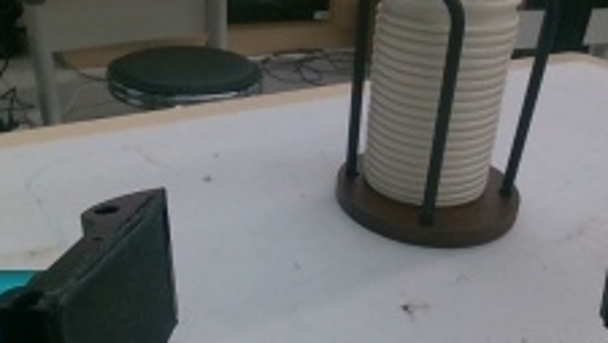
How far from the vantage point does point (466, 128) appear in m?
0.30

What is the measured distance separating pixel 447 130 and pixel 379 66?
52mm

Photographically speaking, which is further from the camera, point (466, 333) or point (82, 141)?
point (82, 141)

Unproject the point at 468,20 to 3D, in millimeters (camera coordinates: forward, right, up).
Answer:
(273, 77, 70)

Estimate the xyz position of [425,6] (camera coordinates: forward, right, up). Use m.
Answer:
(0.275, 0.057, 0.076)

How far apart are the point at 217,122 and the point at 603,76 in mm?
440

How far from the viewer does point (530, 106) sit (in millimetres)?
311

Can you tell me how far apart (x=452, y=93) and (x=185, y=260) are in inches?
5.83

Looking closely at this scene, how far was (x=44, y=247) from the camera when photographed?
281 millimetres

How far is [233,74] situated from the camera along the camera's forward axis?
4.003 feet

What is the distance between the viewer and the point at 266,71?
2607 millimetres

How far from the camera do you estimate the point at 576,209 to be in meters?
0.35

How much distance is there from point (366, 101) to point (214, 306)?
287mm

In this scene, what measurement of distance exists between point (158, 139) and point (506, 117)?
0.28 meters

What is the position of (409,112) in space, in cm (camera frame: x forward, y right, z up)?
(29.8, 5.4, 3.0)

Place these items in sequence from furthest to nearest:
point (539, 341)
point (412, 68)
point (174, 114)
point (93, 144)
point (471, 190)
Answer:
1. point (174, 114)
2. point (93, 144)
3. point (471, 190)
4. point (412, 68)
5. point (539, 341)

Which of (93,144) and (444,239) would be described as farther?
(93,144)

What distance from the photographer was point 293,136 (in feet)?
1.39

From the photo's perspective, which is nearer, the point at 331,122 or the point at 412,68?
the point at 412,68

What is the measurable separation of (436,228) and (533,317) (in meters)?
0.07

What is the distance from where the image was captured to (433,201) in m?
0.30

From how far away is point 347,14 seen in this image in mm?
2937

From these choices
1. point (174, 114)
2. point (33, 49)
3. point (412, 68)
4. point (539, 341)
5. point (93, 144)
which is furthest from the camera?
point (33, 49)
